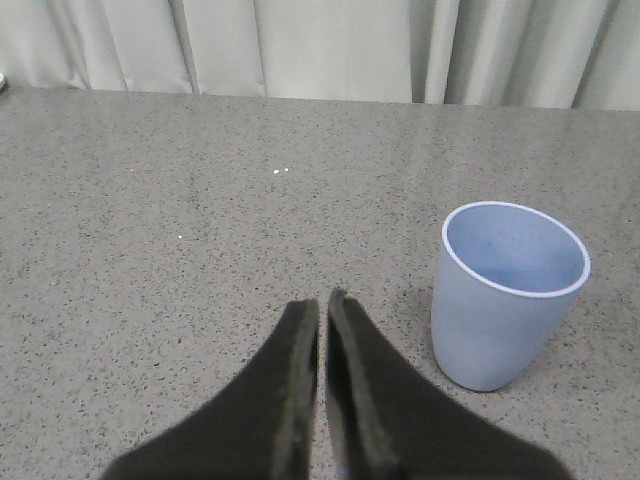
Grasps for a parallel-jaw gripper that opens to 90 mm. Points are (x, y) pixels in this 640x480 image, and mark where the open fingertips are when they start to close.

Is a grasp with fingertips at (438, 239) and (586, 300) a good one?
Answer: Yes

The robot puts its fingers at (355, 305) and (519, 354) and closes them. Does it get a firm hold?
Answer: No

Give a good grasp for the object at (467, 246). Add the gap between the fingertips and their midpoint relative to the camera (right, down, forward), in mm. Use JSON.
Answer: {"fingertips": [[426, 254], [582, 311]], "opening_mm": 90, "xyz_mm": [105, 37, 289]}

